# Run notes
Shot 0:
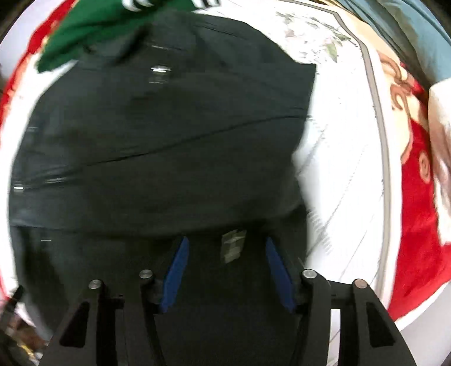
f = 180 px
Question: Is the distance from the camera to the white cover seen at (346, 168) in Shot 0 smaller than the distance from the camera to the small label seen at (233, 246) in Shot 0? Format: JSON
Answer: {"estimate": false}

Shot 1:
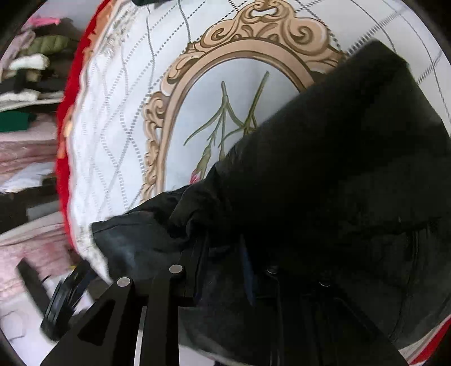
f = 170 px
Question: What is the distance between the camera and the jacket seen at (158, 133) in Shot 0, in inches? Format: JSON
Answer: {"estimate_in": 4.8}

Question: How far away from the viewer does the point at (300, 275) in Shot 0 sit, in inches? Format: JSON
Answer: {"estimate_in": 2.7}

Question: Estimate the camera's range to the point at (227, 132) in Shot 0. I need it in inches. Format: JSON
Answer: {"estimate_in": 5.1}

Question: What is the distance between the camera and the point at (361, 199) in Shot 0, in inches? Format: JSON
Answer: {"estimate_in": 5.8}

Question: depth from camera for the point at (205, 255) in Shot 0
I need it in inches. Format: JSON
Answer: {"estimate_in": 4.5}

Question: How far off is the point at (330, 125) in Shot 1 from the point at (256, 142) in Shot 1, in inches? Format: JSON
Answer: {"estimate_in": 2.1}

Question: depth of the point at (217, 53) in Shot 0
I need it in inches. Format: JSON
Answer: {"estimate_in": 5.7}

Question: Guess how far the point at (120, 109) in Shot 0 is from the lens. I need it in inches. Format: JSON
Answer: {"estimate_in": 4.8}

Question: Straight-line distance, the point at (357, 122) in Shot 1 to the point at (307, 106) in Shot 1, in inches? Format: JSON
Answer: {"estimate_in": 1.5}

